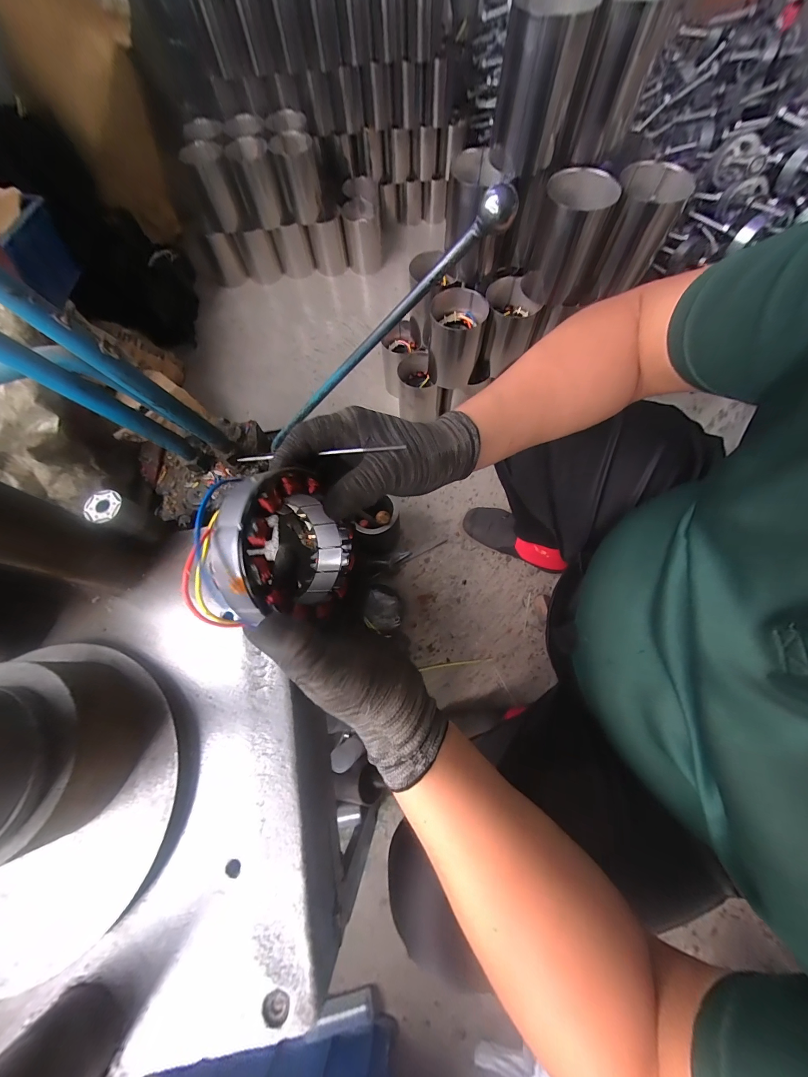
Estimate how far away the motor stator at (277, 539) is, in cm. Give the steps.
Edge pixels: (184, 565), (353, 565)
Real size ≈ 12.1 cm
Size in pixels = 353 - 184 = 169 px
Focal length ≈ 350 px
Distance from the camera = focal length * real size / size in pixels = 350 * 12.1 / 169 = 25.1 cm
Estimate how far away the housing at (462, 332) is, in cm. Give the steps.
Edge pixels: (465, 287), (442, 388)
Real size ≈ 24.1 cm
Size in pixels = sqrt((465 - 442)^2 + (388 - 287)^2) = 104 px
Distance from the camera = focal length * real size / size in pixels = 350 * 24.1 / 104 = 81.1 cm
